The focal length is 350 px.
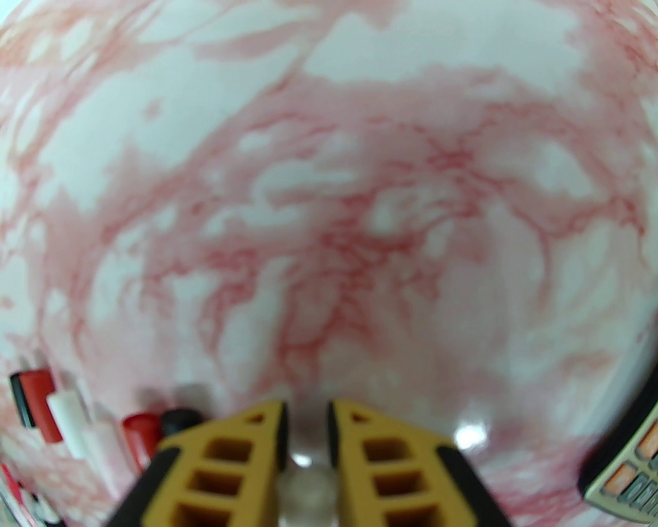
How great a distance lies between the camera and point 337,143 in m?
0.095

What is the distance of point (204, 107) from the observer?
0.104 metres

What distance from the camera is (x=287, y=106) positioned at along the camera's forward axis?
0.323 feet

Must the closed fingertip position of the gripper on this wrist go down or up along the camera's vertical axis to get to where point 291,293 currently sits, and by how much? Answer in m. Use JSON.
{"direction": "up", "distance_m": 0.036}

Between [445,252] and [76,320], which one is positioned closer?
[445,252]

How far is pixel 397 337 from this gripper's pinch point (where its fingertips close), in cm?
3.3

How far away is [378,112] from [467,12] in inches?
2.17

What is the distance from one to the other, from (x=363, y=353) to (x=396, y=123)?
0.066 m

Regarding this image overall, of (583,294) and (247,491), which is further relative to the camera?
(583,294)

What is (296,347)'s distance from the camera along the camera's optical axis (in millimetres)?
96

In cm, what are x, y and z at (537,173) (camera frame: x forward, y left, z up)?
(8.2, -6.8, 2.2)

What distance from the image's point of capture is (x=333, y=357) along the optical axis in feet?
0.309

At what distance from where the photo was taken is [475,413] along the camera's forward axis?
8.5cm

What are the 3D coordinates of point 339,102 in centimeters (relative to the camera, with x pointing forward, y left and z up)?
(9.5, -0.9, 4.3)

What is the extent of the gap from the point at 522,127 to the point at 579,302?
56 mm

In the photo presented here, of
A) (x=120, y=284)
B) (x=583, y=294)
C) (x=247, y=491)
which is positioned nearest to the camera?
(x=247, y=491)

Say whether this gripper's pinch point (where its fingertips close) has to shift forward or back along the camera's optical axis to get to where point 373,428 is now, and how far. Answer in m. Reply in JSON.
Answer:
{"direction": "back", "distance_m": 0.020}

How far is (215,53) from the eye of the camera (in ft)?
0.343

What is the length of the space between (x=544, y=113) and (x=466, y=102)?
0.091 feet

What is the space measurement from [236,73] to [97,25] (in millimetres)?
108

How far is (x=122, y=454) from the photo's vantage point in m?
0.111

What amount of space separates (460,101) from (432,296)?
0.189ft

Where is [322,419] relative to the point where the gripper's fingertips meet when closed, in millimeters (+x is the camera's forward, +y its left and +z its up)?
(4, -2, -3)

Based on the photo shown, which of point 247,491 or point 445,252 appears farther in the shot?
point 445,252

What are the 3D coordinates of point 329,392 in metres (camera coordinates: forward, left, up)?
(0.094, -0.006, -0.042)

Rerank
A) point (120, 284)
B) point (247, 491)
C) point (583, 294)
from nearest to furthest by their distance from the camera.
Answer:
point (247, 491) → point (583, 294) → point (120, 284)

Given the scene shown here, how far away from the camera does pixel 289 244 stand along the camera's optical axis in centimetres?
9.7
